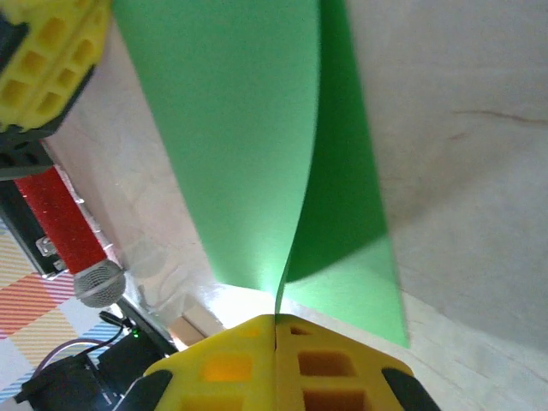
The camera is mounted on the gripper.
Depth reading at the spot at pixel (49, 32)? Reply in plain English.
Roughly 10.4 centimetres.
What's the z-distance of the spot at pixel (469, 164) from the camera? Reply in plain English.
Around 6.3 centimetres.
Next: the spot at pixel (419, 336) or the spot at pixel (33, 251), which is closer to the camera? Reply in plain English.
It looks like the spot at pixel (419, 336) is nearer.
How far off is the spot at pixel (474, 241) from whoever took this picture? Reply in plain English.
It's roughly 6.9 centimetres from the lens.
